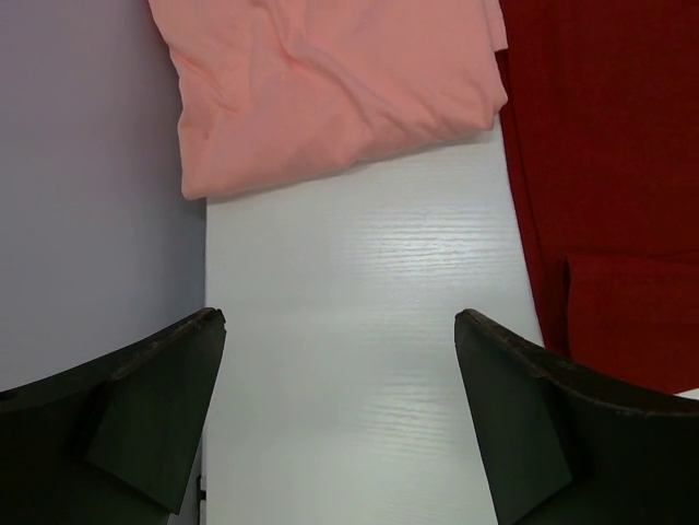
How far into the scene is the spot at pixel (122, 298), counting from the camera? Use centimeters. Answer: roughly 30.0 cm
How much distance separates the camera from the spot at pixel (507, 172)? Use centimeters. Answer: roughly 29.1 cm
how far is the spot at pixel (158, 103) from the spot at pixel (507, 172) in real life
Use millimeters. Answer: roughly 268 mm
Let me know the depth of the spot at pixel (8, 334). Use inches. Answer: roughly 9.0 in
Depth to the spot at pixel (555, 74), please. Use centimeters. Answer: roughly 28.2 cm
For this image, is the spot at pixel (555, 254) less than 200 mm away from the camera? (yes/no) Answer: no
